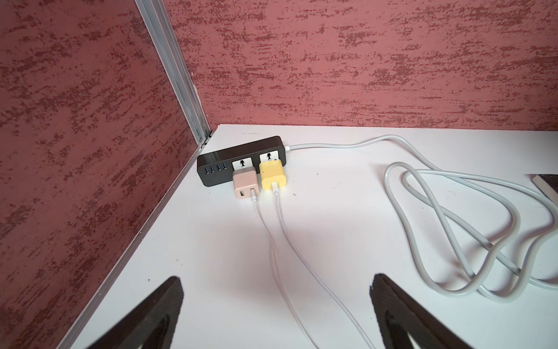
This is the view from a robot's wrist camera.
Q1. Pick the farther one: the point at (101,249) or the point at (163,30).
A1. point at (163,30)

Q2. closer one? the point at (225,331) / the black power strip located at (241,160)
A2. point at (225,331)

Q3. Distance of the black power strip located at (241,160) relative to the point at (316,64) (centimeters)? Number only.
A3. 22.3

Q4. Next: the point at (306,256) or the point at (316,64), which is closer to the camera?
A4. point at (306,256)

